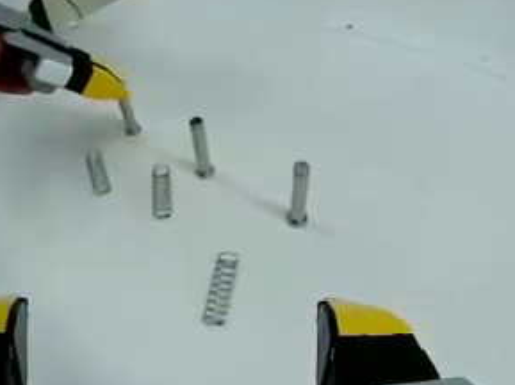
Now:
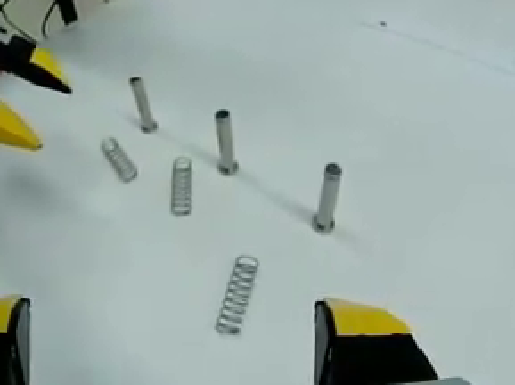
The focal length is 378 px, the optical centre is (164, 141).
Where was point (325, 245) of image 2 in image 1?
[300, 238]
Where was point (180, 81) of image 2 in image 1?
[156, 91]
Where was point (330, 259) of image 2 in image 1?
[306, 251]
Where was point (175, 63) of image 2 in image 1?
[150, 74]
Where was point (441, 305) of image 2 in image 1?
[414, 287]
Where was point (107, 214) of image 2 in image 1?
[93, 221]
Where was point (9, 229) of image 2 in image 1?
[0, 240]
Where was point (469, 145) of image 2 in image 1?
[436, 137]
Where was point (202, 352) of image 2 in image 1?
[190, 343]
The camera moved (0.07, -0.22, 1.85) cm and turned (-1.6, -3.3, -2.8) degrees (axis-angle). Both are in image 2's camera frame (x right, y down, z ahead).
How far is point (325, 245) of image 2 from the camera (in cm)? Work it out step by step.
Match in image 1: (300, 238)
Lens distortion: too large to triangulate
Depth by eye ≈ 24.0 cm
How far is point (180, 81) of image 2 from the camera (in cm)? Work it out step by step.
Match in image 1: (156, 91)
Lens distortion: small
Corrected for the turn = (156, 91) rotated by (1.6, 3.3, 2.8) degrees = (181, 80)
Disparity in x = 181 - 180 = 1 px, too small to triangulate
Depth by eye ≈ 43.3 cm
